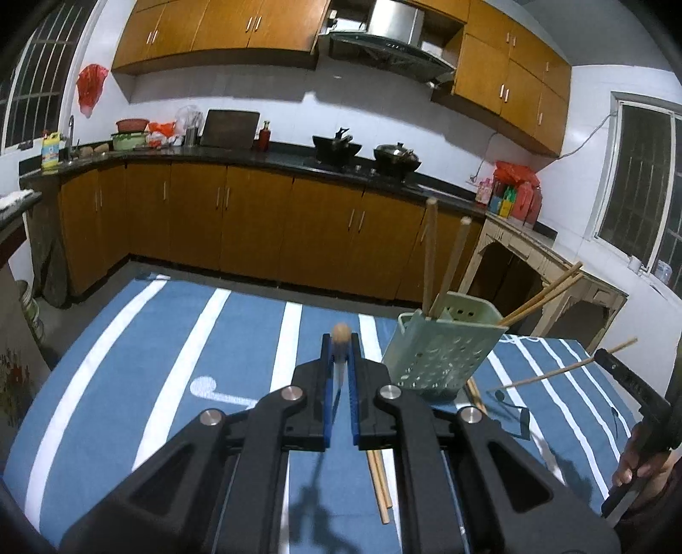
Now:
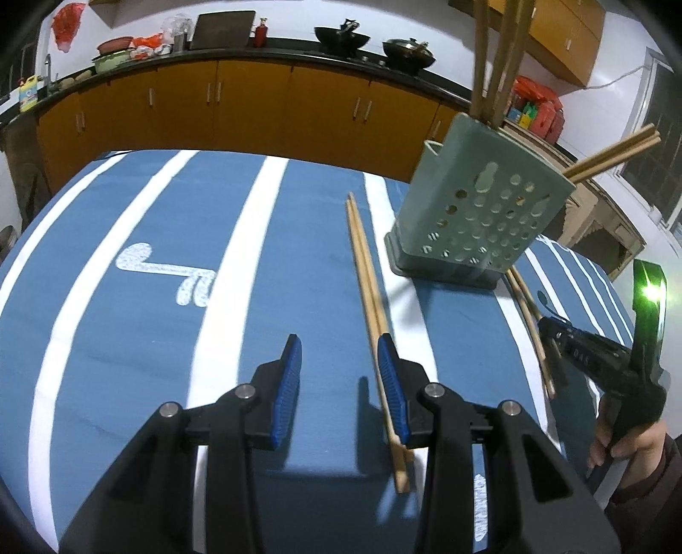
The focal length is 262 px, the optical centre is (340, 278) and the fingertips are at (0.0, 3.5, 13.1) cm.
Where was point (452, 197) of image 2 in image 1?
[414, 356]
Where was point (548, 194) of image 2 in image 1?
[483, 338]
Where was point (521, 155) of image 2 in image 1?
[458, 327]
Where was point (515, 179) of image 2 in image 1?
[456, 339]
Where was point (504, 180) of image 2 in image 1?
[449, 342]
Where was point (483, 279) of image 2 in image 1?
[444, 394]
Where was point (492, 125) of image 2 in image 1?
[436, 318]
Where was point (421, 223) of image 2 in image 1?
[395, 370]
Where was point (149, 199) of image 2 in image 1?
[202, 338]
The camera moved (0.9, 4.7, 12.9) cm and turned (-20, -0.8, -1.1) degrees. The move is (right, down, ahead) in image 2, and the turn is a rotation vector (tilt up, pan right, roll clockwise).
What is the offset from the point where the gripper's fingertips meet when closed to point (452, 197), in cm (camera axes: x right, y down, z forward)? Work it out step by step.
Match in image 1: (414, 356)
Lens distortion: too large to triangulate
Depth ≈ 16.8 cm
Right of the camera ≈ 7.9 cm
Down from the camera ≈ -5.7 cm
Offset = (right, down, depth) − fingertips = (7.9, -5.7, 16.8) − (0.0, 3.5, 13.1) = (7.9, -9.2, 3.7) cm
Would the fingertips close on that exact spot? no
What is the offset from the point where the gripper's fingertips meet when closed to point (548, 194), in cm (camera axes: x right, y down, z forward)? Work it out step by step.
Match in image 1: (483, 338)
Lens distortion: too large to triangulate
Depth ≈ 15.6 cm
Right of the camera ≈ 17.0 cm
Down from the camera ≈ -6.8 cm
Offset = (right, down, depth) − fingertips = (17.0, -6.8, 15.6) − (0.0, 3.5, 13.1) = (17.0, -10.3, 2.5) cm
Would the fingertips close on that exact spot? no
